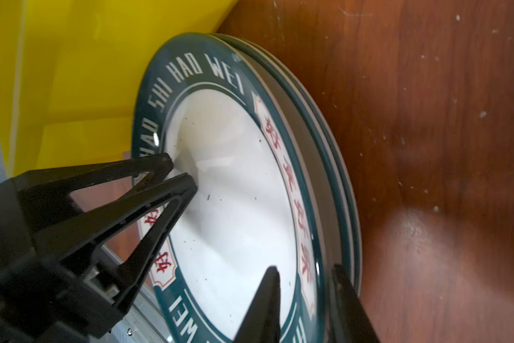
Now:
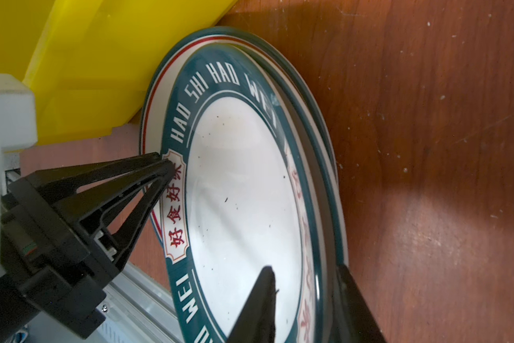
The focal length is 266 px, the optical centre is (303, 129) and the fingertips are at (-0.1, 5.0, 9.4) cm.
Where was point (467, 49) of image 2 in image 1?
out of view
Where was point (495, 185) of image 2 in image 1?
out of view
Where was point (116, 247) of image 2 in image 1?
[119, 284]
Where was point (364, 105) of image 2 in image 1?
[378, 126]
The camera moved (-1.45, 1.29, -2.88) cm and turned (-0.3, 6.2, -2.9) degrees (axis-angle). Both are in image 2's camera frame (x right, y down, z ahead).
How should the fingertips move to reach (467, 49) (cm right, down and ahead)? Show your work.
Match in image 1: out of view, so can't triangulate
Depth ≈ 13.1 cm
Right of the camera ≈ 8.1 cm
Down from the camera ≈ -3.7 cm
From the fingertips = (right, down, depth) - fingertips = (8.1, -3.7, 13.1) - (-0.1, 5.0, 9.4) = (8.2, -8.7, 3.7) cm
Is that point where the fingertips would close? no
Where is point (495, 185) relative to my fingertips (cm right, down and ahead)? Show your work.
Match in image 1: out of view, so can't triangulate
Depth ≈ 13.0 cm
Right of the camera ≈ 9.5 cm
Down from the camera ≈ 2.6 cm
From the fingertips = (right, down, depth) - fingertips = (9.5, 2.6, 13.0) - (-0.1, 5.0, 9.4) = (9.6, -2.4, 3.6) cm
Is that point where the fingertips would close? no
